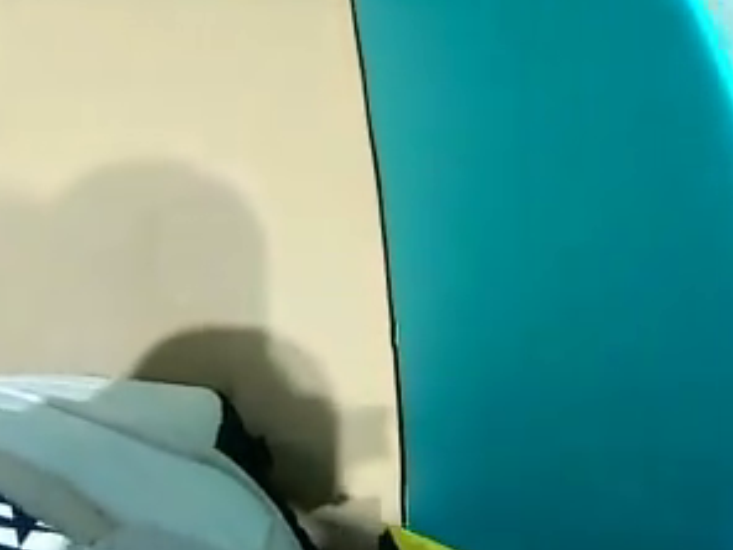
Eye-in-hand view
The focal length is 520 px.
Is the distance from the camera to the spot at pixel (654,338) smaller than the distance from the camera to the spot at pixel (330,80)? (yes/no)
Yes
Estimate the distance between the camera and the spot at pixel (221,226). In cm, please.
17
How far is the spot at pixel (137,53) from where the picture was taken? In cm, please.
17
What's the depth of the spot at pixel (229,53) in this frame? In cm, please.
18
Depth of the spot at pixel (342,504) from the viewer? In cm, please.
16
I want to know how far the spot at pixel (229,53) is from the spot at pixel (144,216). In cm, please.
7
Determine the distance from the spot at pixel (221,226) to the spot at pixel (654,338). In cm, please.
13
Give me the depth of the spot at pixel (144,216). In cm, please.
16
